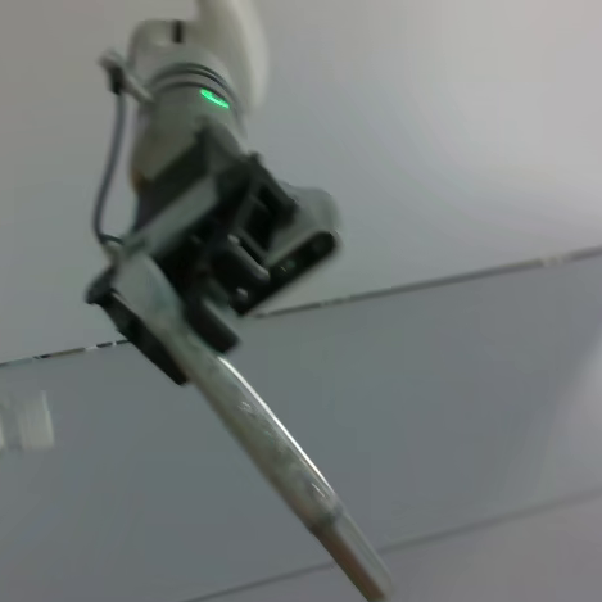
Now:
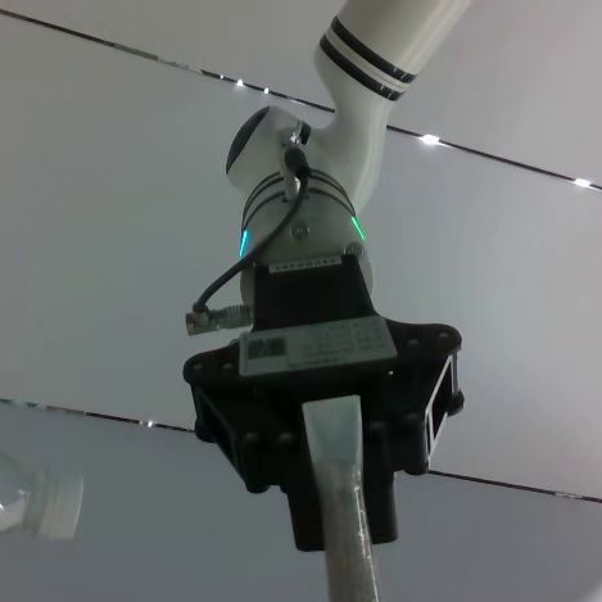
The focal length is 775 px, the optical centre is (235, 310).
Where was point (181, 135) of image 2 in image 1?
[63, 59]
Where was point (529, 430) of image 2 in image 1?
[496, 213]
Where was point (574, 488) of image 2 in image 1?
[560, 248]
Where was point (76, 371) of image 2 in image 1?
[62, 313]
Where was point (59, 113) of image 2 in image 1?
out of view
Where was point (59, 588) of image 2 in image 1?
[108, 497]
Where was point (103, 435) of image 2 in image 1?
[108, 360]
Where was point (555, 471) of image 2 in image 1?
[534, 242]
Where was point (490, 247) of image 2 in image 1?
[397, 54]
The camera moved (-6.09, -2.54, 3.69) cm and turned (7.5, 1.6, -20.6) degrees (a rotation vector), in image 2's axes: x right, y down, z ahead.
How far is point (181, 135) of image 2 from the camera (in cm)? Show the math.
In image 1: (63, 59)
Lens distortion: small
Without the rotation = (63, 59) rotated by (-7.5, -1.6, 20.6) degrees = (126, 118)
Shift in x = 126 − 181 = -55 px
Pixels from centre = 126 − 235 = -109 px
Depth = (focal length × move right − pixels from centre × move ahead) ÷ shift = (775 × (-6.09) − (-109) × 3.69) ÷ (-55) = (-4719.75 − (-402.21)) ÷ (-55) = -4317.54 ÷ (-55) = 78.5 cm
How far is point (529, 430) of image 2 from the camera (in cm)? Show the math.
In image 1: (496, 213)
Lens distortion: small
Without the rotation = (496, 213) rotated by (-7.5, -1.6, 20.6) degrees = (472, 406)
Shift in x = 472 − 529 = -57 px
Pixels from centre = 472 − 235 = 237 px
Depth = (focal length × move right − pixels from centre × move ahead) ÷ shift = (775 × (-6.09) − 237 × 3.69) ÷ (-57) = (-4719.75 − 874.53) ÷ (-57) = -5594.28 ÷ (-57) = 98.1 cm
